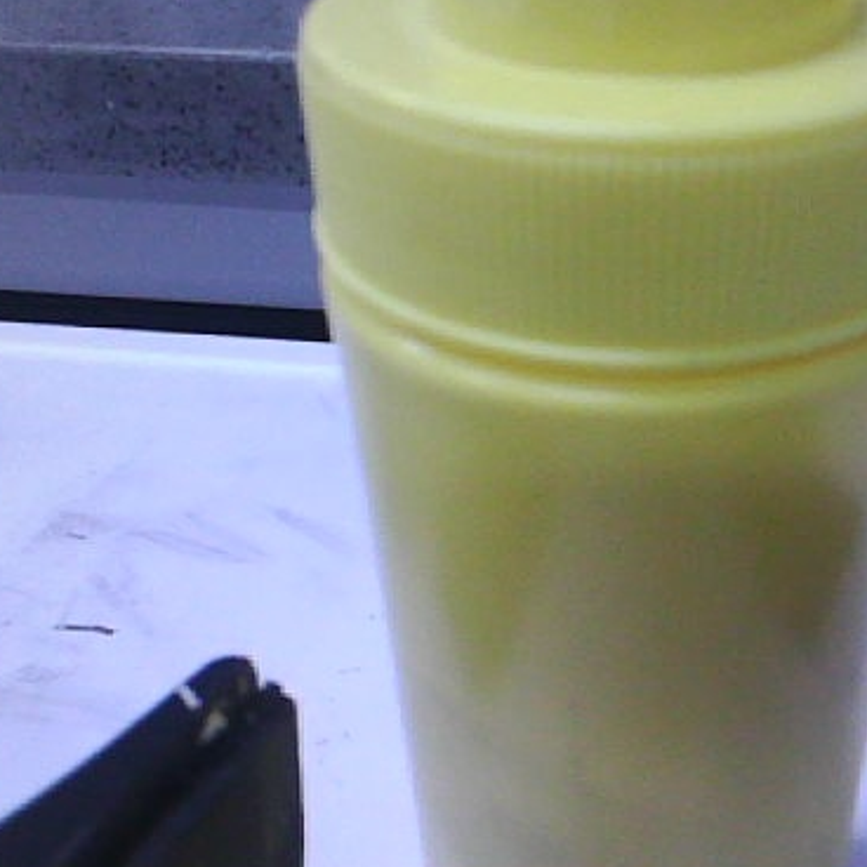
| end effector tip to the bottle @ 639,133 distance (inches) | 2.4 |
